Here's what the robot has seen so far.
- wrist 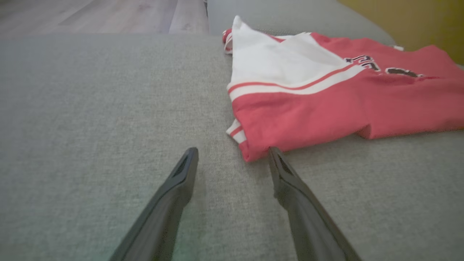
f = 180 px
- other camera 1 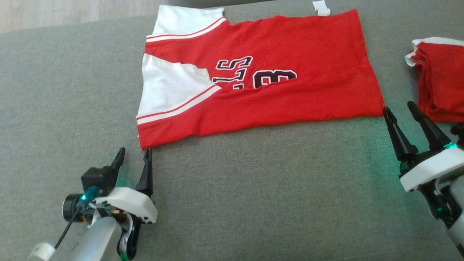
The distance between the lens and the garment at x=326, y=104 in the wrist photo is thirteen centimetres.
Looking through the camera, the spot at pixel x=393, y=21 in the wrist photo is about fifty-eight centimetres away.
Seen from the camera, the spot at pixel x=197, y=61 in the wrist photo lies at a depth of nineteen centimetres.
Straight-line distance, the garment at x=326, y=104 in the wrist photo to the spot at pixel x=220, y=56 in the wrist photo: thirteen centimetres.
